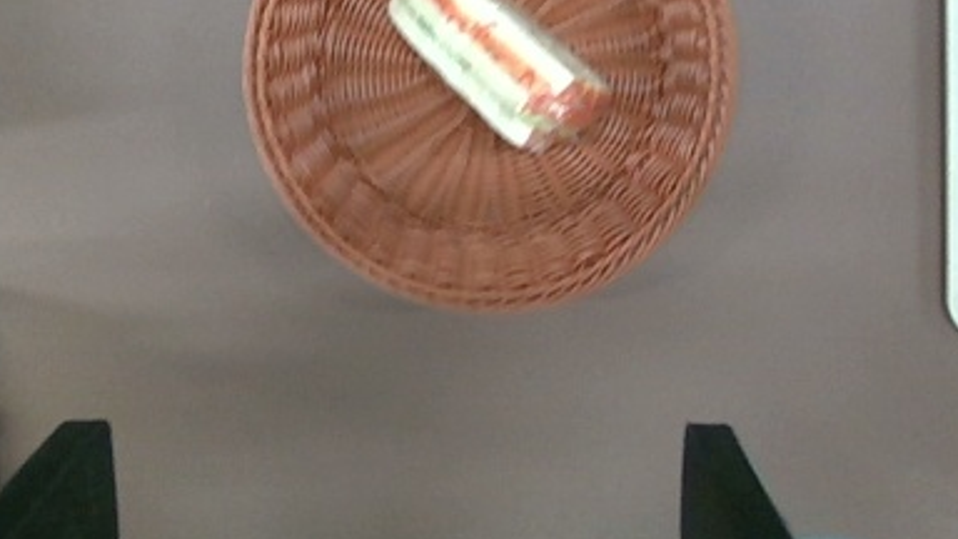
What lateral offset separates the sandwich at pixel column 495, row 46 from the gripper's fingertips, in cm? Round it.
Right: 2 centimeters
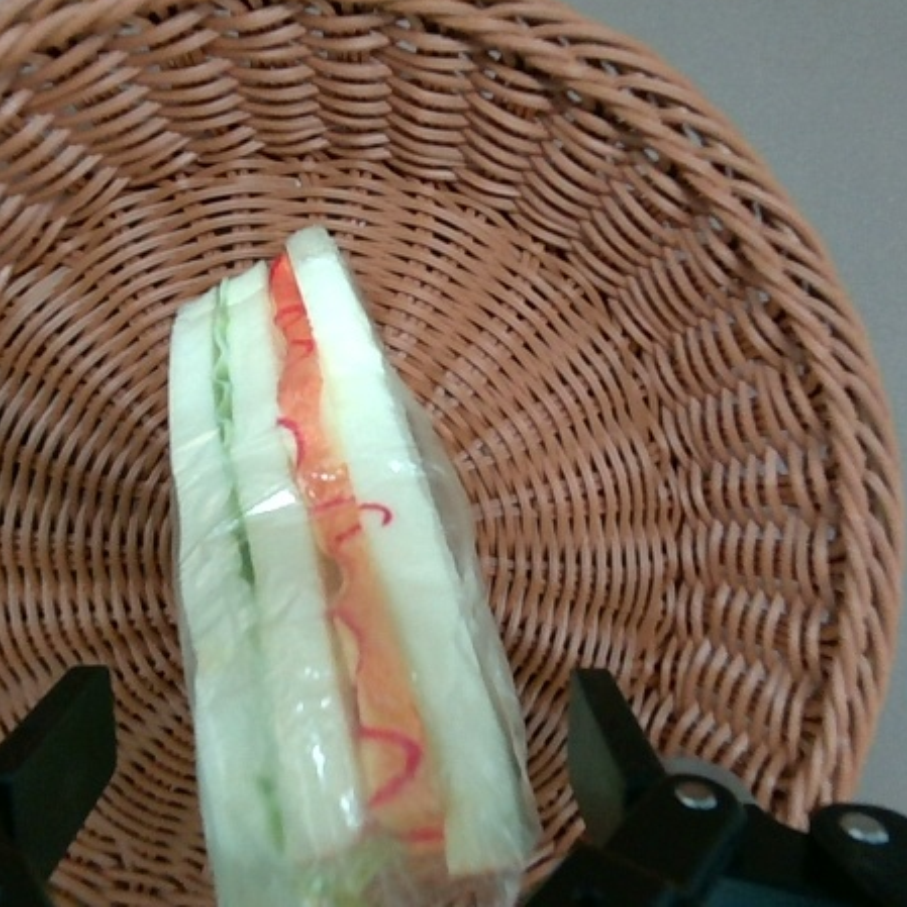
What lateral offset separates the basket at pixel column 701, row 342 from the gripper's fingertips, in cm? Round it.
Right: 9 centimeters
